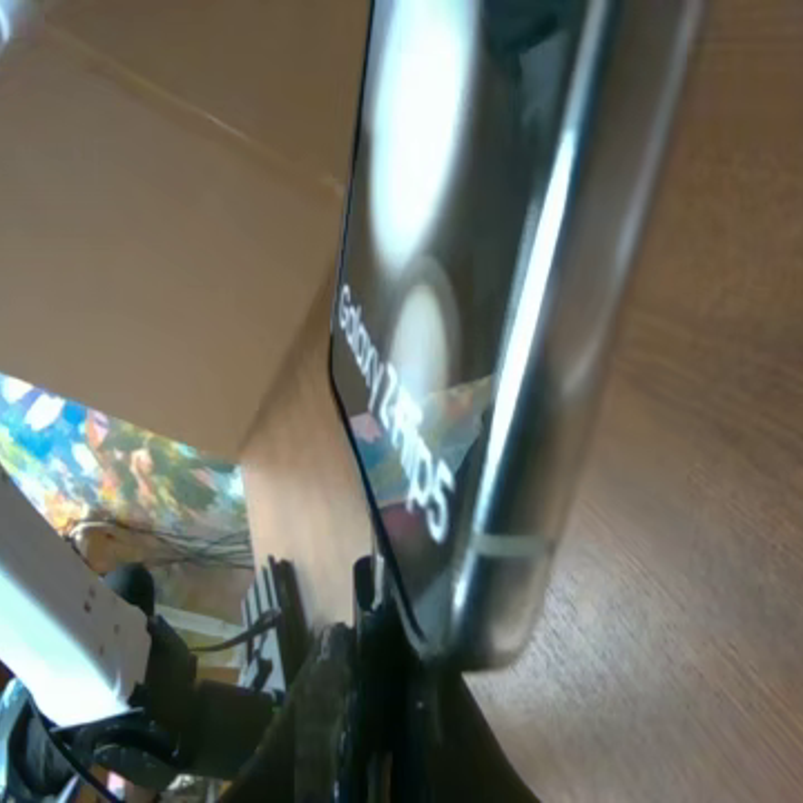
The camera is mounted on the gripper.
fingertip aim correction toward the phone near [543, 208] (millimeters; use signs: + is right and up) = [+10, +63]
